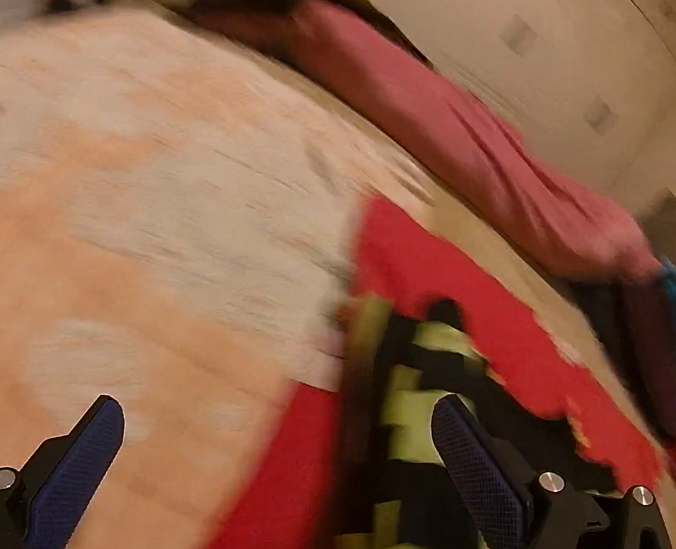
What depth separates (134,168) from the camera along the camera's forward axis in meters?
0.27

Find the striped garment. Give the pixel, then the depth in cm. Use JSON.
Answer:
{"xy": [419, 435], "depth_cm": 17.4}

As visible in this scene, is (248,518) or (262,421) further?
(262,421)

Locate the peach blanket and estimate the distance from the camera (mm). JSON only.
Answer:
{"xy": [28, 274], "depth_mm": 168}

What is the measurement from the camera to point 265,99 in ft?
1.70

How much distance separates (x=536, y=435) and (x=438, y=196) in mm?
433

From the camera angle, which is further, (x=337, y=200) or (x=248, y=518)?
(x=337, y=200)

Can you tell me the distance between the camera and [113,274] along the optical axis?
205 mm

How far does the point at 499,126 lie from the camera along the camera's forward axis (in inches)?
30.07

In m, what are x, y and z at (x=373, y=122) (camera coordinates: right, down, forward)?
(0.077, -0.301, 0.716)

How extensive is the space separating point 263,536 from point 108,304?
15.4cm

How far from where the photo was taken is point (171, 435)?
0.17m

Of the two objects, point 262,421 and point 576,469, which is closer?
point 262,421

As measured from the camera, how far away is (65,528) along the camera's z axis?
5.5 centimetres

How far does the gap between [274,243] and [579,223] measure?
715 mm

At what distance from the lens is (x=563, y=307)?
2.295ft

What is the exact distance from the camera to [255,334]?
0.780 feet

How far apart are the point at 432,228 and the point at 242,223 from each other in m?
0.31

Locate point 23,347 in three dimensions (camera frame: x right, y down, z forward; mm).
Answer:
(-159, 36, 143)
